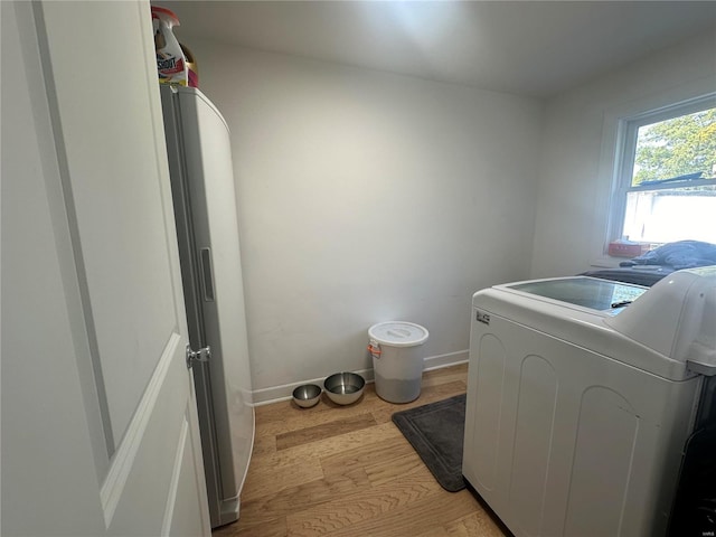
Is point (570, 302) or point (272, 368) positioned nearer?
point (570, 302)

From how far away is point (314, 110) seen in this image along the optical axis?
1860 millimetres

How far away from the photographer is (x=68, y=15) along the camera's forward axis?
307 millimetres

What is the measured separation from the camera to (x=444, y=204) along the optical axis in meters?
2.31

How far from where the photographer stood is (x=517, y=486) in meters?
1.07

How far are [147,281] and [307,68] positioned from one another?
1.84 m

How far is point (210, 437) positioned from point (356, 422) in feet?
3.05

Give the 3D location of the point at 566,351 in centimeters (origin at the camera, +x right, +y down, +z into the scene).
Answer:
(63, 25, 86)

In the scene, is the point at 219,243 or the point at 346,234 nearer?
the point at 219,243

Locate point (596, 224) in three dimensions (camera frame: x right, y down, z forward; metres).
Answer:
(1.79, -0.33, 2.14)

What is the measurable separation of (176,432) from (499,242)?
2603 millimetres

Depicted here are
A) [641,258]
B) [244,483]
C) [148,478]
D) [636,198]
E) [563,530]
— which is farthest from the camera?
[636,198]

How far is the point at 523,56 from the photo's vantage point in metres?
1.82

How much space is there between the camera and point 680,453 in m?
0.69

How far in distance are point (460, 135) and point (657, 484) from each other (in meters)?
2.22

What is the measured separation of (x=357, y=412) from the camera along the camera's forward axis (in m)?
1.92

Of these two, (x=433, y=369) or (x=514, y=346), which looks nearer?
(x=514, y=346)

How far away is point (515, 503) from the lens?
109cm

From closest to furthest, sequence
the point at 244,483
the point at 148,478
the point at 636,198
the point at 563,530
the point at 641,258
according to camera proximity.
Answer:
the point at 148,478
the point at 563,530
the point at 244,483
the point at 641,258
the point at 636,198

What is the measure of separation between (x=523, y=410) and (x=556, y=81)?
239cm

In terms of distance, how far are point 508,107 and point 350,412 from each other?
2.67 metres

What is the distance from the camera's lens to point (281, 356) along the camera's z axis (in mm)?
2031

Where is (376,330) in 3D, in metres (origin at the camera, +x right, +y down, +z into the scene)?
(0.14, 0.46, 2.11)
